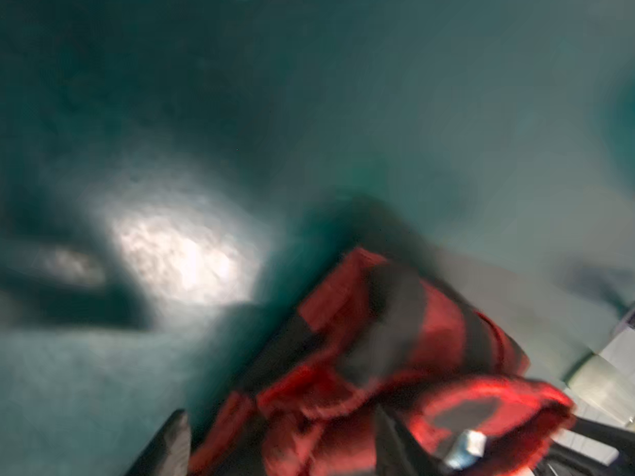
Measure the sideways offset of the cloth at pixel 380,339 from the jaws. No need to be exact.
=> 3 centimeters to the right.
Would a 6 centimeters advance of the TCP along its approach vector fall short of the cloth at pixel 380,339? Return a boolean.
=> False
